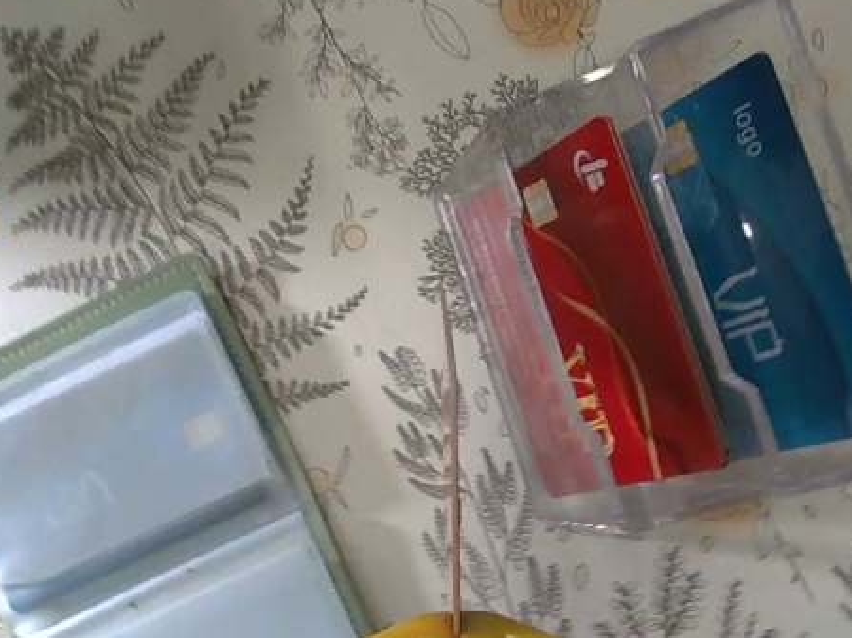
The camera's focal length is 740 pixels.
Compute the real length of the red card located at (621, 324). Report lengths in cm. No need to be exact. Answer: 8
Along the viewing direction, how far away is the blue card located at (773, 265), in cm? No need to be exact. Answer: 16
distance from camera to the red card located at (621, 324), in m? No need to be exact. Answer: 0.18
